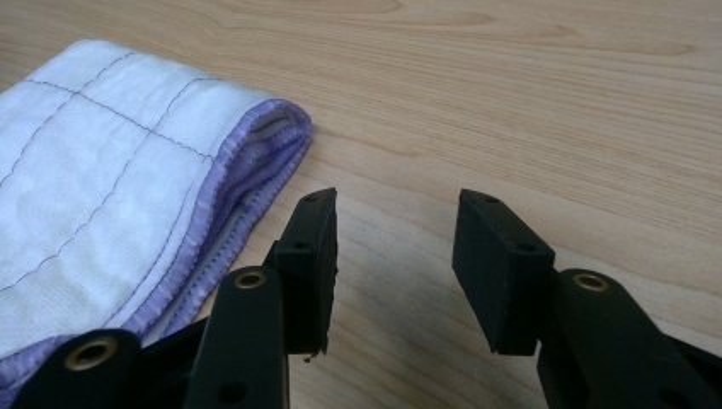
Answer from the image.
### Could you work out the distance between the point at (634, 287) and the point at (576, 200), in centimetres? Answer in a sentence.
The distance of the point at (634, 287) from the point at (576, 200) is about 3.2 cm.

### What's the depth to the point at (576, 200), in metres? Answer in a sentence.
The distance between the lens and the point at (576, 200) is 0.126 m.

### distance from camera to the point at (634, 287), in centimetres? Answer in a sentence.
Relative to the camera, the point at (634, 287) sits at a depth of 10.9 cm.

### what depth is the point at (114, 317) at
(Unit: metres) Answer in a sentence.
From the viewpoint of this photo, the point at (114, 317) is 0.123 m away.

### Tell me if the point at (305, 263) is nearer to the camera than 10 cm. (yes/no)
Yes.

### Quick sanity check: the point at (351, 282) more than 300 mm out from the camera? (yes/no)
No.

